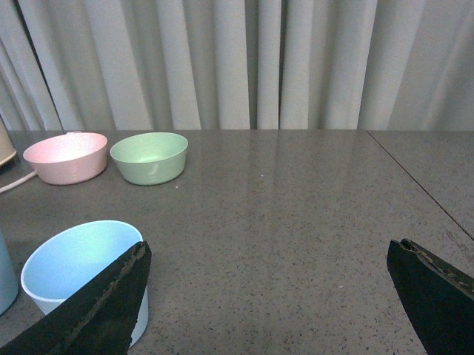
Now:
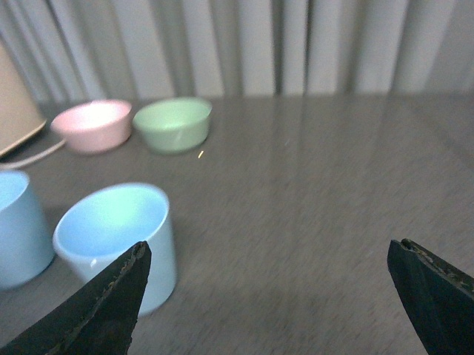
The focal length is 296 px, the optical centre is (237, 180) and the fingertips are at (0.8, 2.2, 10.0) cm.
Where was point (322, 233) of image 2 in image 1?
[295, 267]
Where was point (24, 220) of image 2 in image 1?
out of view
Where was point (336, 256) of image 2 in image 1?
[309, 290]
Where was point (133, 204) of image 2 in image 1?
[105, 239]
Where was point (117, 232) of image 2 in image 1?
[87, 269]
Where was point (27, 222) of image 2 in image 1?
out of view
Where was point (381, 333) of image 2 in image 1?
out of view
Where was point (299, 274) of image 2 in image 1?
[273, 310]
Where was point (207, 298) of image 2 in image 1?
[180, 337]
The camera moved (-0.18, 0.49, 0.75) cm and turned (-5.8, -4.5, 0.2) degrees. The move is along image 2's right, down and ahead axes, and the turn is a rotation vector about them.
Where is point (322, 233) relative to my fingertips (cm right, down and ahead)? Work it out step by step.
Match in image 1: (295, 267)
Lens distortion: small
With the camera's turn undone = (295, 267) rotated by (5.8, 4.5, -0.2) degrees = (318, 236)
Shift in x = 318 − 322 = -4 px, too small to triangulate
Depth by eye ≈ 31.3 cm
Right of the camera = (x − centre x) × depth / focal length = (322 − 237) × 31.3 / 296 = 9.0 cm
Down from the camera = (y − centre y) × depth / focal length = (233 − 180) × 31.3 / 296 = 5.6 cm
Offset = (right, down, depth) − fingertips = (9.0, 5.6, 31.3) − (0.8, 2.2, 10.0) = (8.2, 3.4, 21.3) cm
Between the fingers? no
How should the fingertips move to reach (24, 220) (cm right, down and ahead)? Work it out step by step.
Match in image 1: out of view, so can't triangulate
Depth by eye ≈ 25.5 cm
Right of the camera ≈ -18.6 cm
Down from the camera ≈ 3.4 cm
Offset = (right, down, depth) − fingertips = (-18.6, 3.4, 25.5) − (0.8, 2.2, 10.0) = (-19.4, 1.2, 15.5) cm
Between the fingers? no
